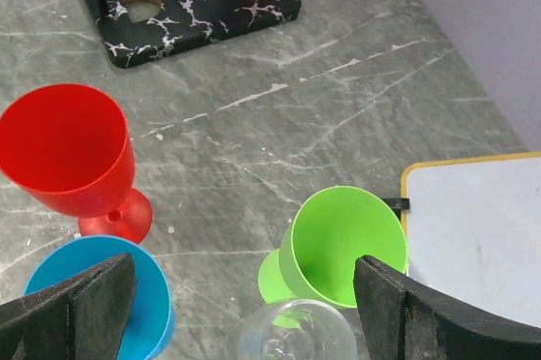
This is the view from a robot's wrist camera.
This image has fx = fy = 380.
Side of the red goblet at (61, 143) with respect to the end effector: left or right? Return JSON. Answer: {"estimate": "left"}
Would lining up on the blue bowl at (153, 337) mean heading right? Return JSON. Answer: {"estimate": false}
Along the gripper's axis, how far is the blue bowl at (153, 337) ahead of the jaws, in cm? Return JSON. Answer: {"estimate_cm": 1.1}
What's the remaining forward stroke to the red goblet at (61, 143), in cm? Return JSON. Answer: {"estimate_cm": 14.7}
